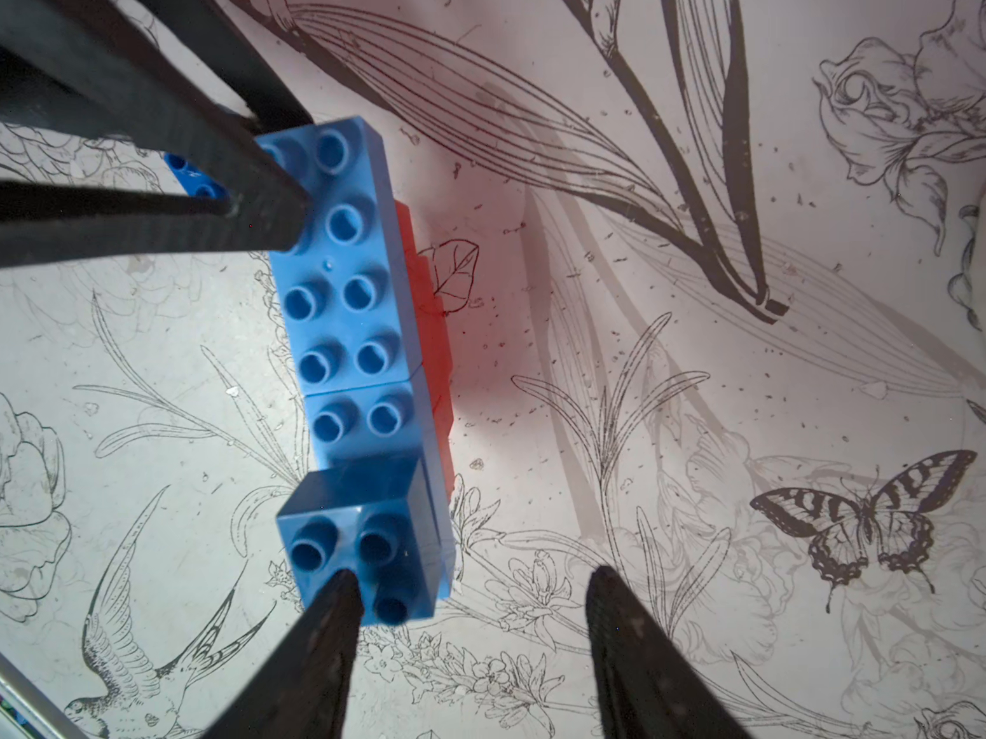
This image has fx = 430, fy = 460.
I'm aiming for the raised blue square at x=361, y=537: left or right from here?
left

